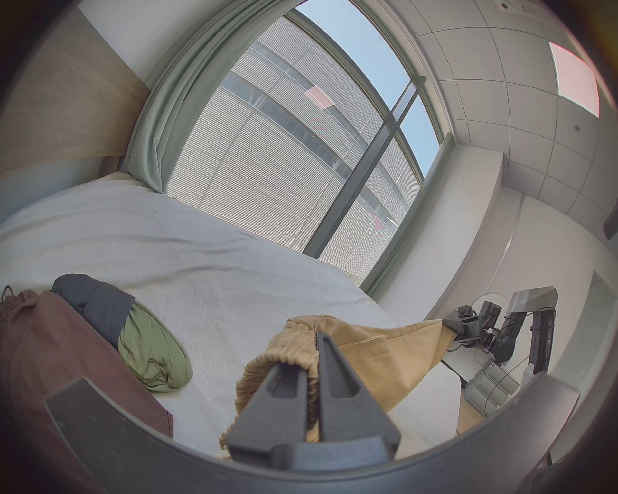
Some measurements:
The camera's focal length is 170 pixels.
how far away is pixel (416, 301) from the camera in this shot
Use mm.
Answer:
around 1706mm
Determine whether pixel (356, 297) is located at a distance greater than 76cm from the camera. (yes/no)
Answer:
yes
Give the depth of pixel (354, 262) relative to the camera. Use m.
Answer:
around 1.926m
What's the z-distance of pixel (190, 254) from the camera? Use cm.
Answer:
around 46.8cm
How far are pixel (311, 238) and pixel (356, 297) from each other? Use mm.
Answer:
around 731mm
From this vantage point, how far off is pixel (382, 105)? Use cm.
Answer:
around 123.8cm
